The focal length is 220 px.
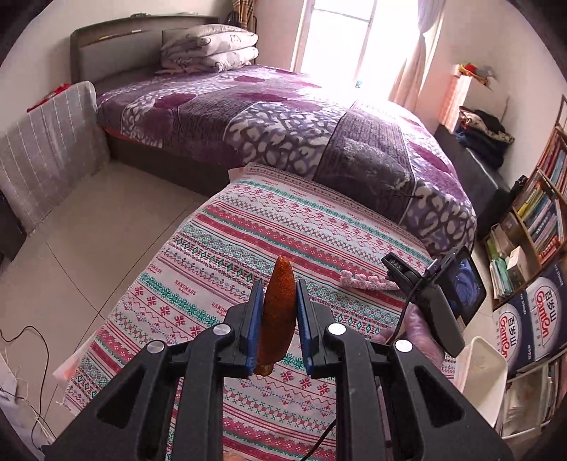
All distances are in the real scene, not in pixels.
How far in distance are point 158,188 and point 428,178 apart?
101.1 cm

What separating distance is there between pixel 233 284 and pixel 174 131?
599 millimetres

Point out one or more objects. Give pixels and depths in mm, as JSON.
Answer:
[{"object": "patterned tablecloth", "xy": [220, 248], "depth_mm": 372}]

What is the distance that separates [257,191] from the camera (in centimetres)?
47.5

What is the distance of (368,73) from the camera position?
178.1 centimetres

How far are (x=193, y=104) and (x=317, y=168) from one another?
0.496 meters

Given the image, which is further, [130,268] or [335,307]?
[130,268]

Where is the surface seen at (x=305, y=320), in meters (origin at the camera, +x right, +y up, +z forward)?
(0.011, -0.035, 0.084)

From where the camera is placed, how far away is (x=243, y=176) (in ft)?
1.744

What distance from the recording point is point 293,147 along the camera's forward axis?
0.542 meters

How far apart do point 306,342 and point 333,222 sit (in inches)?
15.47

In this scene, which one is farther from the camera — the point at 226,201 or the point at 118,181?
the point at 118,181

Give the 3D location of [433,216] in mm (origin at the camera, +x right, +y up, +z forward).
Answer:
(416, 49, 484)

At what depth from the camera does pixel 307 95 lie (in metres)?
0.877

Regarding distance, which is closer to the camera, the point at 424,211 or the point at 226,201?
the point at 226,201

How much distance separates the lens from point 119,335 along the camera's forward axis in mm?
234

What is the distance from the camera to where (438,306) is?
0.158 metres

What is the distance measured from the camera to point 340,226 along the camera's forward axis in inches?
17.38
